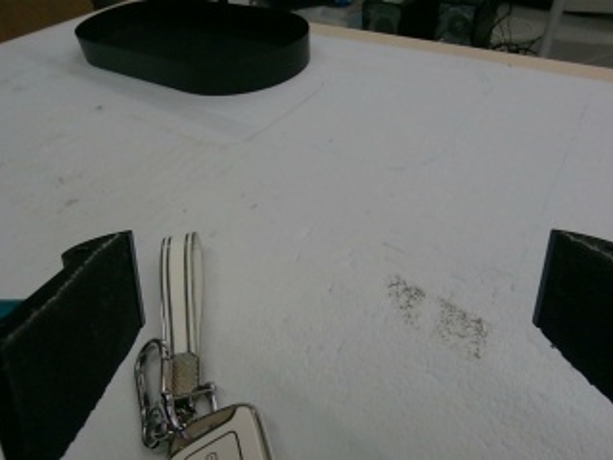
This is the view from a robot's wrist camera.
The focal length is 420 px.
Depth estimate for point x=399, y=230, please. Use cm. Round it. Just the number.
24
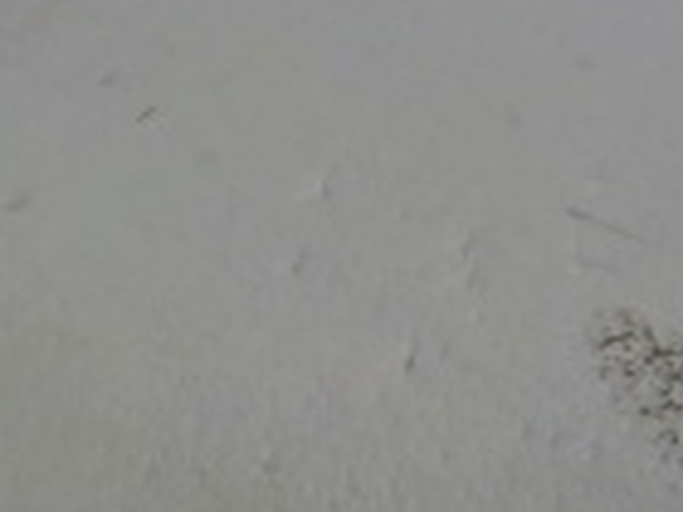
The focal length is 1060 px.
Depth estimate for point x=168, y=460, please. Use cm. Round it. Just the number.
15
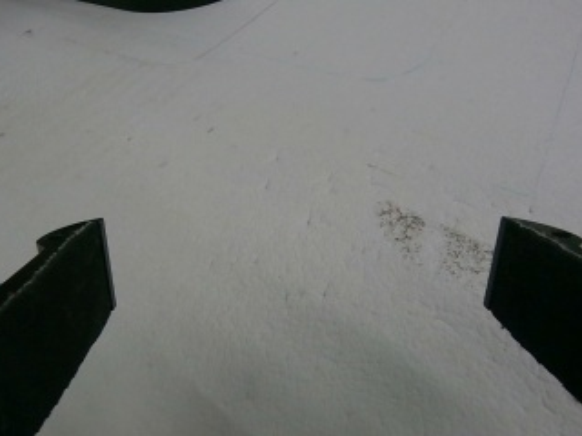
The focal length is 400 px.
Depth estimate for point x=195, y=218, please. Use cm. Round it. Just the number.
17
